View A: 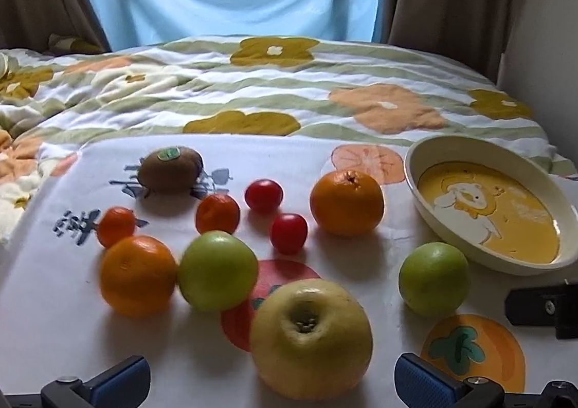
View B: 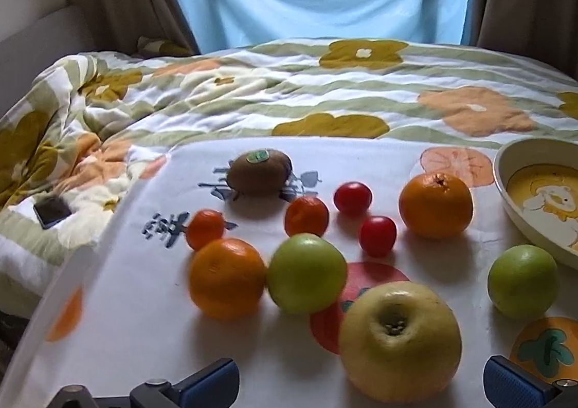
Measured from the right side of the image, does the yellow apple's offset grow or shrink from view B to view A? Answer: grow
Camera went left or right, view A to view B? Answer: left
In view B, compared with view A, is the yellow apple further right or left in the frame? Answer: right
